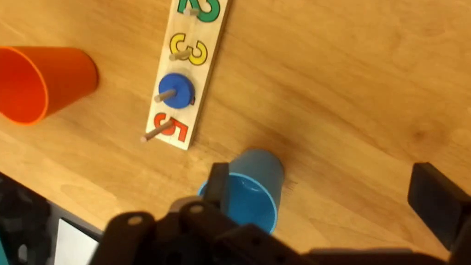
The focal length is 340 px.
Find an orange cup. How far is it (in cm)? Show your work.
Pixel: (15, 79)
Endpoints: (39, 47), (39, 120)
Size in the image = 120 − 47 = 73 px
Actual size ≈ 7.3 cm
Distance from the camera = focal length × actual size / size in the image = 340 × 7.3 / 73 = 34.0 cm
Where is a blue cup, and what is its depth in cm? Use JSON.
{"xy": [257, 173], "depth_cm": 30.7}
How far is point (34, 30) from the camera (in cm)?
39.8
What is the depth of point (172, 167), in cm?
41.7
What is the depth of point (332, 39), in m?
0.32
